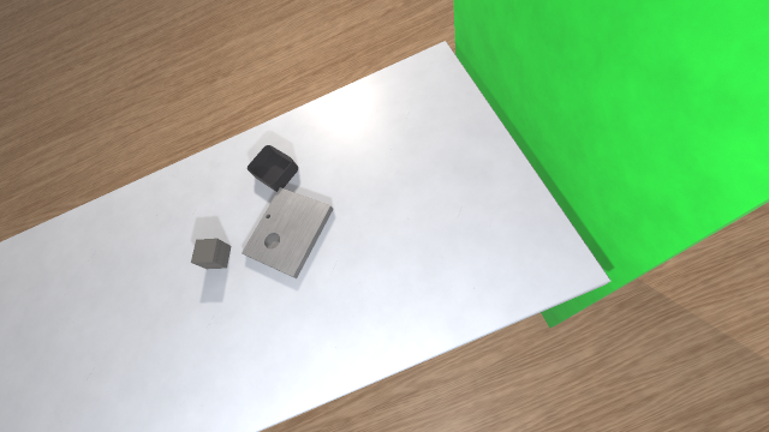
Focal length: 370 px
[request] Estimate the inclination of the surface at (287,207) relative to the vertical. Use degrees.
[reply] 90
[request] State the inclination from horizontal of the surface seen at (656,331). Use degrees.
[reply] 0
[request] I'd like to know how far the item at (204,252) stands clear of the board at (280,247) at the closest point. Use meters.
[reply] 0.037
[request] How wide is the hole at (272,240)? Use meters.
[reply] 0.034
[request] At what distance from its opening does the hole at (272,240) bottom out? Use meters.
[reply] 0.011
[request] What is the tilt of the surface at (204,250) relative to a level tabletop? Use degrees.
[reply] 0
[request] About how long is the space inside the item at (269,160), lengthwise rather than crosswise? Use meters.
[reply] 0.082
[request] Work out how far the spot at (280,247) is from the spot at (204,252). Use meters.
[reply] 0.145
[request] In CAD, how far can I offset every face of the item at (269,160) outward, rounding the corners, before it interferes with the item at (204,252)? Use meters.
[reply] 0.144
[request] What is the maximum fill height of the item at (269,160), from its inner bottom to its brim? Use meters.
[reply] 0.031
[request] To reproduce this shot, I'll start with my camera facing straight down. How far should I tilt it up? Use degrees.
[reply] 26
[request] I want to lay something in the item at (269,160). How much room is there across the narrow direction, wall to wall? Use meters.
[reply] 0.070
